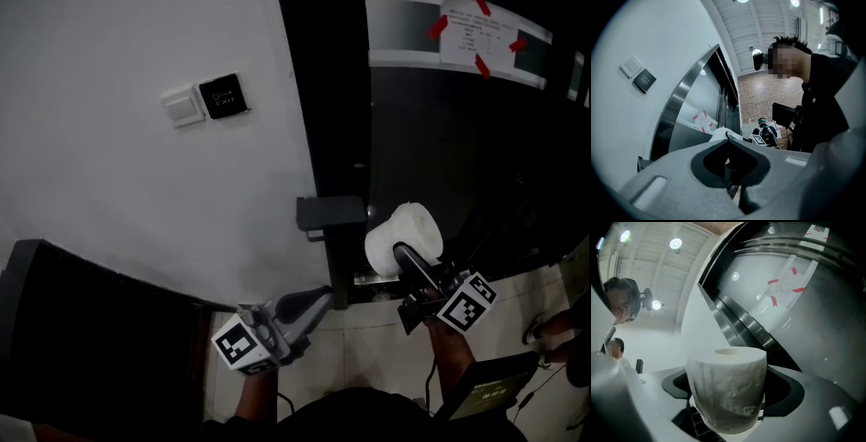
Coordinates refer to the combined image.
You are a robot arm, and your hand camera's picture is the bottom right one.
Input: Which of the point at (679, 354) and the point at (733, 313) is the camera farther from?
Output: point at (679, 354)
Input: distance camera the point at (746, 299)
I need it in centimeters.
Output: 64
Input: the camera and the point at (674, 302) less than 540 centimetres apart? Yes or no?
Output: yes
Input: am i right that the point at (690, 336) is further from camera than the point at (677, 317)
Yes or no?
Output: no
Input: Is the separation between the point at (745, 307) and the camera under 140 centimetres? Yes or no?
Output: yes
